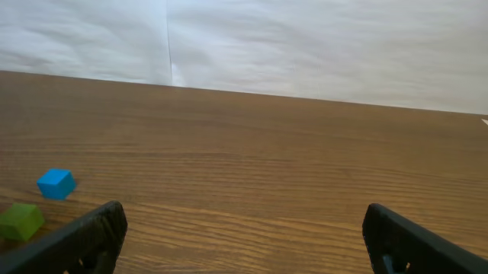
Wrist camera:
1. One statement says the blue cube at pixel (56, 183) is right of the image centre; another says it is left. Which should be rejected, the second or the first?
the first
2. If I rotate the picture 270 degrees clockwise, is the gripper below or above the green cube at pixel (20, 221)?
above
